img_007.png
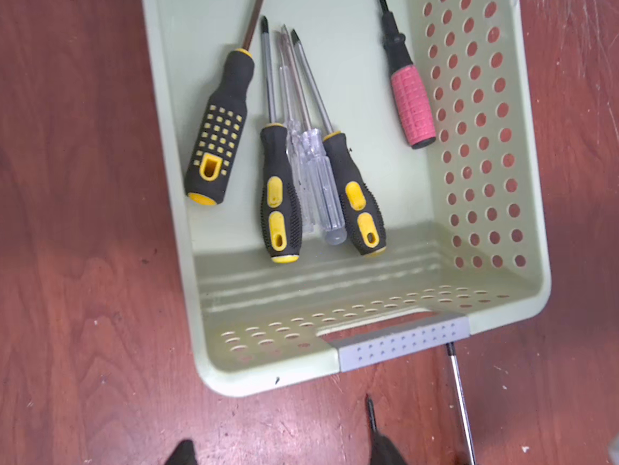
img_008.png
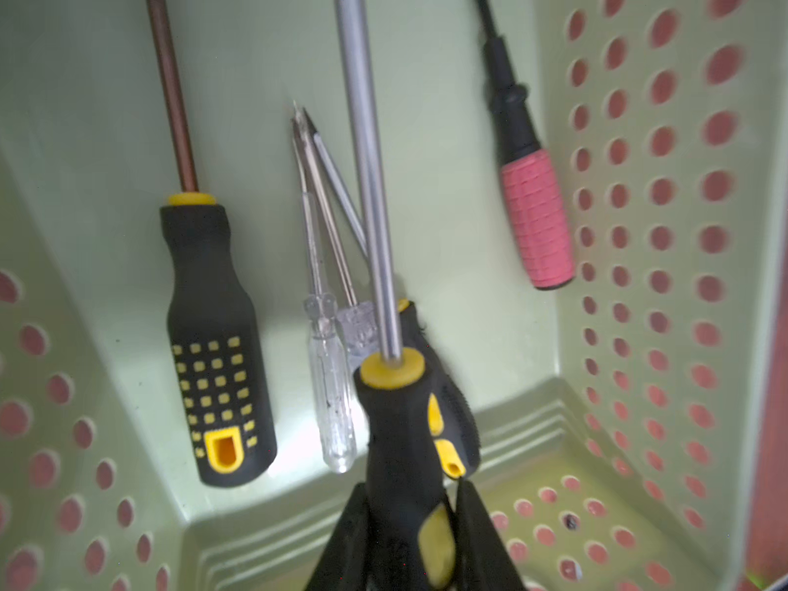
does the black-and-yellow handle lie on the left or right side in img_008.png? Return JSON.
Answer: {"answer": "left"}
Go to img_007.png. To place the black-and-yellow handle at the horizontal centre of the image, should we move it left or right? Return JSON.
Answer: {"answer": "right"}
